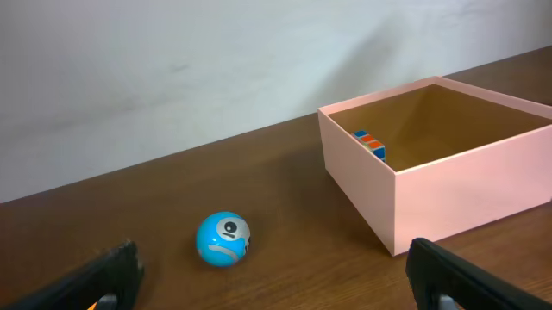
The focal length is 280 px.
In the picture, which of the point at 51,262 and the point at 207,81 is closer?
the point at 51,262

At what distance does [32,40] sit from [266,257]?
52.9 centimetres

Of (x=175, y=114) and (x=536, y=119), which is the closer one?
(x=536, y=119)

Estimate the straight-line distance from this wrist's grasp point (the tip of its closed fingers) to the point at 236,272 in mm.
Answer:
236

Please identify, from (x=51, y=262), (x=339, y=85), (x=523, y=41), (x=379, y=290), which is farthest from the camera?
(x=523, y=41)

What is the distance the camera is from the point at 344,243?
1.024 ft

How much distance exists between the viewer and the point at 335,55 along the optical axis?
59.8 centimetres

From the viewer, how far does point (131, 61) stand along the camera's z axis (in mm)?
515

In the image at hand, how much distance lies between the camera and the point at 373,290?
25.8 cm

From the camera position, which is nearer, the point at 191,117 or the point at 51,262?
the point at 51,262

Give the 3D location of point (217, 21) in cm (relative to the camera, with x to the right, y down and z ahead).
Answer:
(-11.0, -25.0, 51.9)

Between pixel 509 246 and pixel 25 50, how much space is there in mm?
733

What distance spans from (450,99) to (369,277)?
0.272m

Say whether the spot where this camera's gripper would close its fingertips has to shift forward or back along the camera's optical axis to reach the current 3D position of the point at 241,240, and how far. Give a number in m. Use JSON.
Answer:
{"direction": "forward", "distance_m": 0.197}

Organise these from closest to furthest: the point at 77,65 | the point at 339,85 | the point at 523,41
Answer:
the point at 77,65, the point at 339,85, the point at 523,41

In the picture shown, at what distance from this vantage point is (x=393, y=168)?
0.406 metres

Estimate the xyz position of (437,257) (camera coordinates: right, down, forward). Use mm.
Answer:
(45, 29, 79)

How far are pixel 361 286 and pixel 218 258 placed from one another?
0.471 feet

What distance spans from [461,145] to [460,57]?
1.335 feet

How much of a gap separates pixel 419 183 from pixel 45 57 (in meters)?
0.612

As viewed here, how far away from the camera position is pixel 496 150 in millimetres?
242

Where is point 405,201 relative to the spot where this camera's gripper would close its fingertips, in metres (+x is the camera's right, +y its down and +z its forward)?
(0.116, 0.007, 0.153)

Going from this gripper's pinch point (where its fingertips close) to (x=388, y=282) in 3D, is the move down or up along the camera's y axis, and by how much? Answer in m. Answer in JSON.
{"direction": "down", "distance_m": 0.085}

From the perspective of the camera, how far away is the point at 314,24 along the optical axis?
1.836ft

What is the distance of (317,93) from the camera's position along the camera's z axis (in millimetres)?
627

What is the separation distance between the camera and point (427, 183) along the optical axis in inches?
9.58

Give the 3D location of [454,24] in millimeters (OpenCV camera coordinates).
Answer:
(404, -298, 628)
